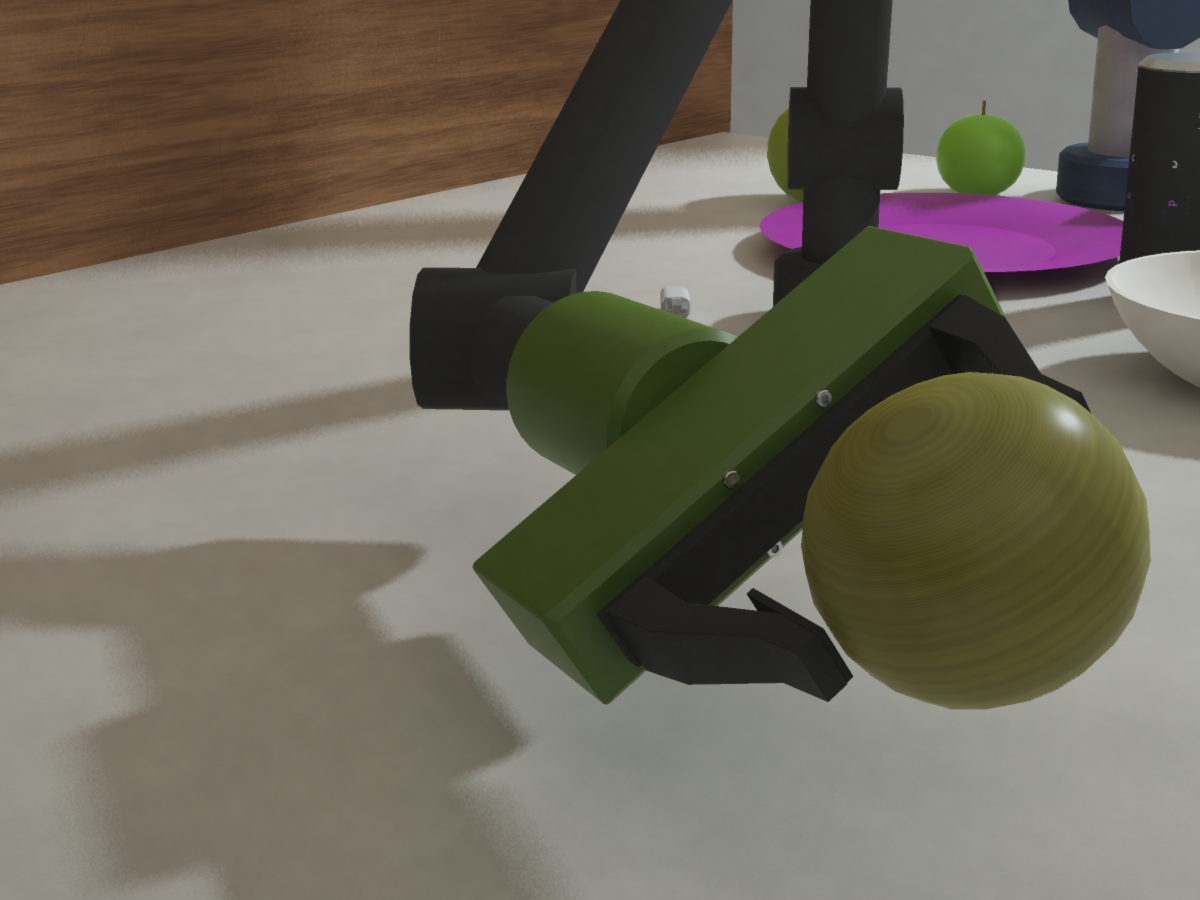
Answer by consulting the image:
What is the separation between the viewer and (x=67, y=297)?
96.6 cm

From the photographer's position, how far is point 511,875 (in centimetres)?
41.7

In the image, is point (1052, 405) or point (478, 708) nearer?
point (1052, 405)

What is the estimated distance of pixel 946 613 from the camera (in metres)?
0.350

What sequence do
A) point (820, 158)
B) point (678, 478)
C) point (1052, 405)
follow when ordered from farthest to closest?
point (820, 158), point (678, 478), point (1052, 405)

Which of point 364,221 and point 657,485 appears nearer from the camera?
point 657,485

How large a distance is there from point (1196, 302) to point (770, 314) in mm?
434

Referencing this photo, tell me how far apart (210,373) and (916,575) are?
0.541 metres

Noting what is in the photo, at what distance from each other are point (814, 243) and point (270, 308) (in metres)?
0.304

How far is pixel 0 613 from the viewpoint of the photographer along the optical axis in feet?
1.849

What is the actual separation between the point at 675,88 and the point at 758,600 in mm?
303

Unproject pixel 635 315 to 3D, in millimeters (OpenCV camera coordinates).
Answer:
(11, -41, 512)

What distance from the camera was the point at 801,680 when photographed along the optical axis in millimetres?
390

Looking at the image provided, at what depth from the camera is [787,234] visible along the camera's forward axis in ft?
3.440

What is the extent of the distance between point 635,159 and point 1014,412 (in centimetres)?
30.4

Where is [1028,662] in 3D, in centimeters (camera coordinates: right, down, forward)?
(9.1, 4.5, 35.5)

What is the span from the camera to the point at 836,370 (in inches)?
17.75

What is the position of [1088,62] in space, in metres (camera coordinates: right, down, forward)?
(1.115, -0.885, 3.829)

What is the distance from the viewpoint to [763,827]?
436mm

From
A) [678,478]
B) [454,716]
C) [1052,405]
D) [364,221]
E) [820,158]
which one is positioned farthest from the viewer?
[364,221]

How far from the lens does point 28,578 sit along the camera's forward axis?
0.591 m

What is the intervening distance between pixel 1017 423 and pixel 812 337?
0.118 metres
